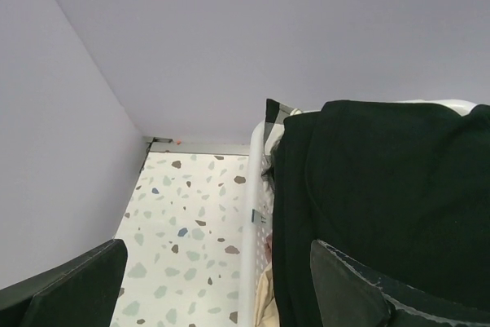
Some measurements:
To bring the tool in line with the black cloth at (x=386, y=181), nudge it right.
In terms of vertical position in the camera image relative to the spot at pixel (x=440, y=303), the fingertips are further up.
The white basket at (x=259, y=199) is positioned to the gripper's right.
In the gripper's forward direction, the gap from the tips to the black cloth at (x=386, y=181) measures 10 cm.
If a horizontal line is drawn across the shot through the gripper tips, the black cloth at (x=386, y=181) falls above it.
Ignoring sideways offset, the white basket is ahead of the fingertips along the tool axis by 14 cm.
